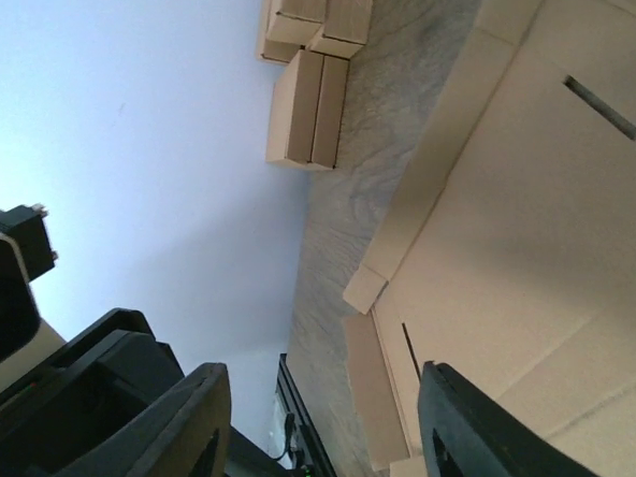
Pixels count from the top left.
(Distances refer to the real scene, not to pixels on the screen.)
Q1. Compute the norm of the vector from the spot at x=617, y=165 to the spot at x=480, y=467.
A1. Approximately 15 centimeters.

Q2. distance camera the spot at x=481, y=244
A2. Approximately 24 centimeters.

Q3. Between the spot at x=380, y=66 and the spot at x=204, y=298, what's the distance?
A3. Approximately 48 centimeters.

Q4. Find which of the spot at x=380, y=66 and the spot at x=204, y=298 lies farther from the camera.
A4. The spot at x=204, y=298.

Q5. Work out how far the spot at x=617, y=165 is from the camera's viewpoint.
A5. Approximately 17 centimeters.

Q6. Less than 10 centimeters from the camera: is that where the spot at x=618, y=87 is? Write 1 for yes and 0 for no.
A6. 0

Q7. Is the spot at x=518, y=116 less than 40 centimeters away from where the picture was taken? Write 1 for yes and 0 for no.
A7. 1

